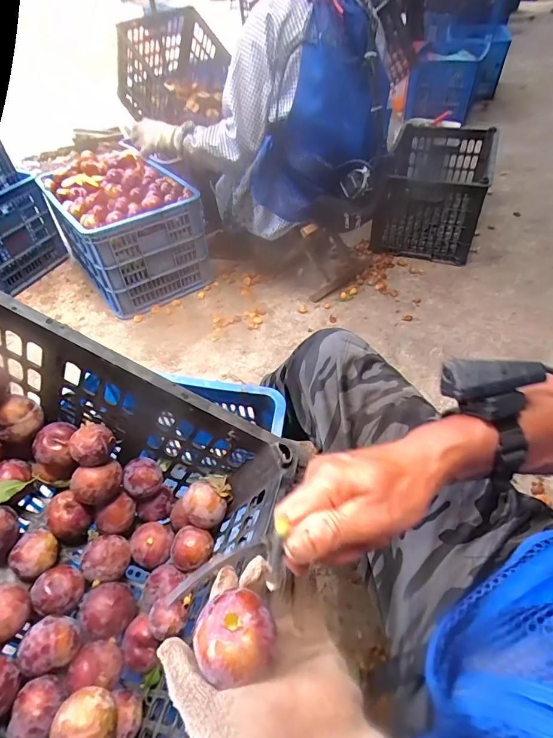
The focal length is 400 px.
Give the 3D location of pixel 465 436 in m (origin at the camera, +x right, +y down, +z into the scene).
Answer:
(0.141, 0.050, 0.299)

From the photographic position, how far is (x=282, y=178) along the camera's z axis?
1.12 metres

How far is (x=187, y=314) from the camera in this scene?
1.35 m

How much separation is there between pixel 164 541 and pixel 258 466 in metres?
0.19

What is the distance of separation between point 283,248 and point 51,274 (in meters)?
0.90

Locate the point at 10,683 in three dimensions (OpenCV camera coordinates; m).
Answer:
(-0.279, 0.330, 0.422)

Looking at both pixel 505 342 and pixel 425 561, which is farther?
pixel 505 342

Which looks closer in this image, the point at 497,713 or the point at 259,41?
the point at 497,713

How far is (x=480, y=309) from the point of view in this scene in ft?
4.16

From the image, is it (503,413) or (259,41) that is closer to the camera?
(503,413)

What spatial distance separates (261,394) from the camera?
25.96 inches

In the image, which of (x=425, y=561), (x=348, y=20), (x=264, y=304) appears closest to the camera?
(x=425, y=561)

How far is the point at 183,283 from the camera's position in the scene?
54.53 inches

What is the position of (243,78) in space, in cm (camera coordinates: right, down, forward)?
(-7.4, -64.9, 89.7)

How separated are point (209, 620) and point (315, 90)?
1.05 metres

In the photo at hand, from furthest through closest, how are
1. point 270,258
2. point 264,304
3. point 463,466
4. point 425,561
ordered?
point 270,258 > point 264,304 > point 425,561 > point 463,466

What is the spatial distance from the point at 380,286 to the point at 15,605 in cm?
129.3

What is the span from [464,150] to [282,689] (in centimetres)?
212.5

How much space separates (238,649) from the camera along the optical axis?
10.31 inches

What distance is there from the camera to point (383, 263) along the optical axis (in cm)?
149.0

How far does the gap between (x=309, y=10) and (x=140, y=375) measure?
0.81 meters

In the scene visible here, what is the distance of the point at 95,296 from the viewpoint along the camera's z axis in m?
1.42

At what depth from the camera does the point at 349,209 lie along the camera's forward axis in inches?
45.69
